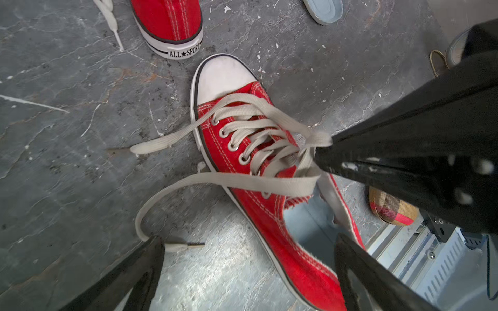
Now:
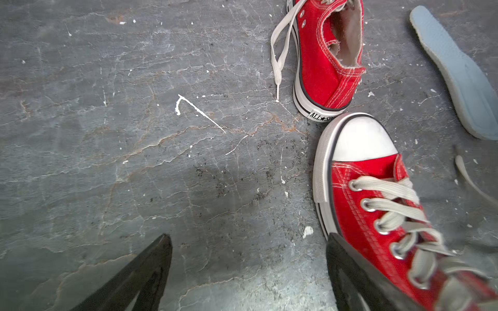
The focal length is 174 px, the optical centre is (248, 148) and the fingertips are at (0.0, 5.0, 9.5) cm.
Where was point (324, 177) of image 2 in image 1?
[194, 122]
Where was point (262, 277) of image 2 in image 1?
[171, 224]
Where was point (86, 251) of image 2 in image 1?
out of view
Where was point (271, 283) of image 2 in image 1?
[181, 223]
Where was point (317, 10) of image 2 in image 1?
out of view
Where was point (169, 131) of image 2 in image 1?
out of view
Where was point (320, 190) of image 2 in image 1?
[195, 134]
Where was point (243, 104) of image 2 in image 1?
[77, 69]
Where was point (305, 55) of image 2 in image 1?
out of view
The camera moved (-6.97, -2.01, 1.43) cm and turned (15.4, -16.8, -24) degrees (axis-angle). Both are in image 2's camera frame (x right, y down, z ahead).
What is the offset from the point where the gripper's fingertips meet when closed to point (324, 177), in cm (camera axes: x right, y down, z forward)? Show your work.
Same point in image 1: (194, 122)
Lens distortion: small
With the camera's turn undone = (194, 122) rotated by (-15.4, 16.8, 24) degrees = (251, 160)
Shift in x = 251 − 324 = -73 px
Pixels from centre = 251 − 248 = 3 px
Depth = (focal length × move right − pixels from centre × move ahead) ÷ shift = (174 × (-6.97) − 3 × 1.43) ÷ (-73) = (-1212.78 − 4.29) ÷ (-73) = -1217.07 ÷ (-73) = 16.7 cm
Right of the camera ≈ 7.2 cm
Down from the camera ≈ 2.6 cm
From the fingertips = (right, down, depth) − fingertips = (7.2, 2.6, 16.7) − (0.0, 5.0, 9.5) = (7.2, -2.4, 7.2) cm
Between the fingers? no
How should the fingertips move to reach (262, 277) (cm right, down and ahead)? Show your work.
Same point in image 1: (171, 224)
Lens distortion: small
With the camera's turn undone = (171, 224) rotated by (-15.4, 16.8, 24) degrees = (186, 243)
Shift in x = 186 − 262 = -76 px
Pixels from centre = 186 − 248 = -62 px
Depth = (focal length × move right − pixels from centre × move ahead) ÷ shift = (174 × (-6.97) − (-62) × 1.43) ÷ (-76) = (-1212.78 − (-88.66)) ÷ (-76) = -1124.12 ÷ (-76) = 14.8 cm
Right of the camera ≈ 1.1 cm
Down from the camera ≈ 10.3 cm
From the fingertips = (right, down, depth) − fingertips = (1.1, 10.3, 14.8) − (0.0, 5.0, 9.5) = (1.1, 5.3, 5.3) cm
Between the fingers? no
